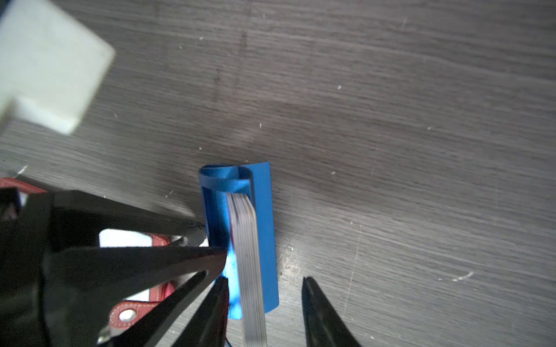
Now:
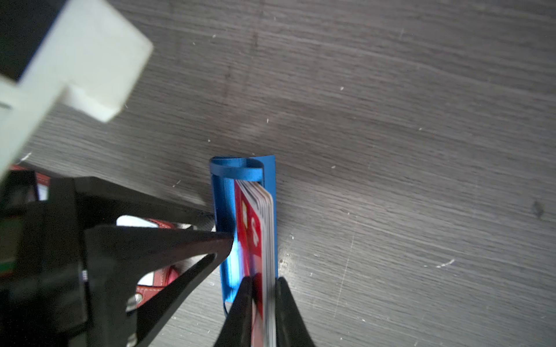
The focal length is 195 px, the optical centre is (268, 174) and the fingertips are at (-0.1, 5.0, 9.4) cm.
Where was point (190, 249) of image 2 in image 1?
[175, 268]
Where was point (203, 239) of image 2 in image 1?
[190, 256]
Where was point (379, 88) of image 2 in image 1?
[380, 85]
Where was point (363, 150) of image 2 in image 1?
[366, 154]
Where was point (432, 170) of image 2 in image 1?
[445, 173]
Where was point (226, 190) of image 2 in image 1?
[218, 200]
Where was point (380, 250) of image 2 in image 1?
[388, 262]
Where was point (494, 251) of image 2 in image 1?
[519, 263]
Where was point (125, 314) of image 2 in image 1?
[97, 346]
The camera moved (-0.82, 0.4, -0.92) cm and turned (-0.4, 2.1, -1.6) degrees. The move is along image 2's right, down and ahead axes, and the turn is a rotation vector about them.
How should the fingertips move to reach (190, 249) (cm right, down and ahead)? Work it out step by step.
Same point in image 1: (175, 268)
Lens distortion: small
Without the rotation = (175, 268) rotated by (0.4, -2.1, 1.6) degrees = (164, 265)
Parallax in x = 164 - 190 = -26 px
Pixels from centre = 164 - 268 = -104 px
Depth = (focal length · move right - pixels from centre · move ahead) / parallax = (195 · (-0.82) - (-104) · (-0.92)) / (-26) = (-159.9 - 95.68) / (-26) = -255.58 / (-26) = 9.8 cm
Right of the camera ≈ -3.9 cm
Down from the camera ≈ 3.5 cm
From the fingertips = (right, down, depth) - fingertips = (-3.9, 3.5, 9.8) - (-0.1, 5.0, 9.4) = (-3.8, -1.5, 0.4) cm
Between the fingers? maybe
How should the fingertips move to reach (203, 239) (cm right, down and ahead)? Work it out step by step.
Same point in image 1: (190, 256)
Lens distortion: small
Without the rotation = (190, 256) rotated by (0.4, -2.1, 1.6) degrees = (180, 253)
Parallax in x = 180 - 203 = -23 px
Pixels from centre = 180 - 268 = -88 px
Depth = (focal length · move right - pixels from centre · move ahead) / parallax = (195 · (-0.82) - (-88) · (-0.92)) / (-23) = (-159.9 - 80.96) / (-23) = -240.86 / (-23) = 10.5 cm
Right of the camera ≈ -3.5 cm
Down from the camera ≈ 3.3 cm
From the fingertips = (right, down, depth) - fingertips = (-3.5, 3.3, 10.5) - (-0.1, 5.0, 9.4) = (-3.4, -1.7, 1.1) cm
Between the fingers? no
